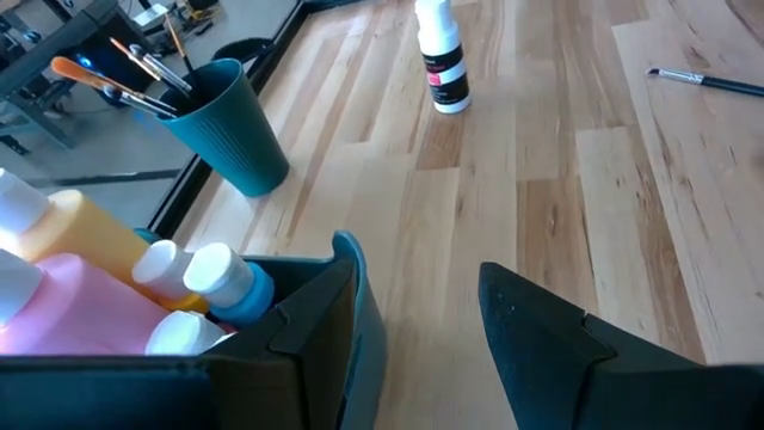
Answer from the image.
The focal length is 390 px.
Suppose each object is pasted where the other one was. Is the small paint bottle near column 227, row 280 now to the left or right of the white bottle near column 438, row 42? right
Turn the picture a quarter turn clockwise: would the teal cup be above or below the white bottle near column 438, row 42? above
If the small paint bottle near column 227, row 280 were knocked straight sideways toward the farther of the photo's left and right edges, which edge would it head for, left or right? right
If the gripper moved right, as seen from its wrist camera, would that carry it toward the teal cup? no
